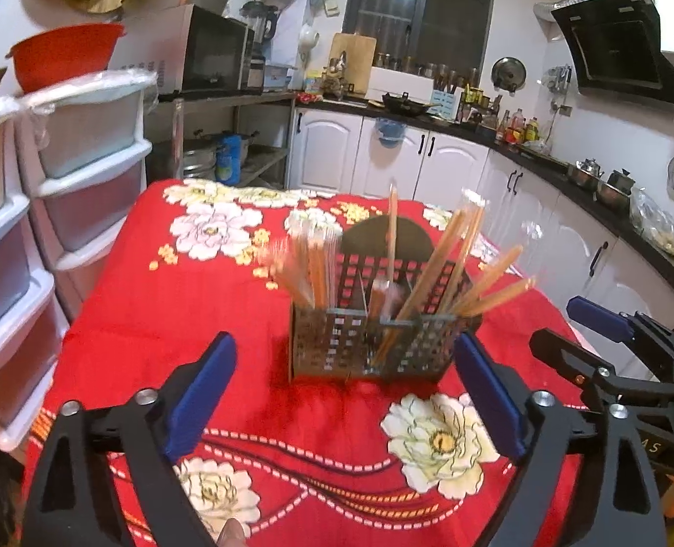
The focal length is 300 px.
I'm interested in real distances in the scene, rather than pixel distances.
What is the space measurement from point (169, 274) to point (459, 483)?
44.1cm

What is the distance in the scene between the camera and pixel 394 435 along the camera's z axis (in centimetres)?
25.6

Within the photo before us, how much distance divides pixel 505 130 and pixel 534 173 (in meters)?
0.908

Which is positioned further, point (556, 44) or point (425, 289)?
point (556, 44)

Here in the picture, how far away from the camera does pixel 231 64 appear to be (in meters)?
0.802

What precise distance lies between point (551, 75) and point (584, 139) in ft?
2.338

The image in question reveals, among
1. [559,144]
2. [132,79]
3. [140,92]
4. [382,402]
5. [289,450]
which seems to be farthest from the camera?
[559,144]

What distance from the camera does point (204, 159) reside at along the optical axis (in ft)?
2.654

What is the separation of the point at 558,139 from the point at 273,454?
2326 mm

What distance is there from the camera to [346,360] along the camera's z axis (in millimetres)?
288

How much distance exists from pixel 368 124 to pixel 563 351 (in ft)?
5.814

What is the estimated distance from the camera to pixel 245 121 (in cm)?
166.9

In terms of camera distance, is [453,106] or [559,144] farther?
[453,106]

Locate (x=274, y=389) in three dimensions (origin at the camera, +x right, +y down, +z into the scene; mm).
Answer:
(-63, 117, 283)

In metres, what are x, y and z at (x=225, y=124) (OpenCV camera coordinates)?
(-0.680, -0.890, 1.564)

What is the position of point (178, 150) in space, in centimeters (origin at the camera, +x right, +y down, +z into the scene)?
(-41.1, -31.0, 65.2)

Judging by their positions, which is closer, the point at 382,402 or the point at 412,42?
the point at 382,402

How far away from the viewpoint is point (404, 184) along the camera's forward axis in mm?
1826

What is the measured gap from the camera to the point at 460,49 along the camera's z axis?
173.6 centimetres

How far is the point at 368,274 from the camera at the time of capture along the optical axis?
1.020 feet

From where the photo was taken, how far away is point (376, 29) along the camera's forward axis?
1.810m

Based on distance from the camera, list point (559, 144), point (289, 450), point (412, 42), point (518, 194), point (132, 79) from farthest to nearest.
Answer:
1. point (412, 42)
2. point (559, 144)
3. point (518, 194)
4. point (132, 79)
5. point (289, 450)

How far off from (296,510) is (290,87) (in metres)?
2.170
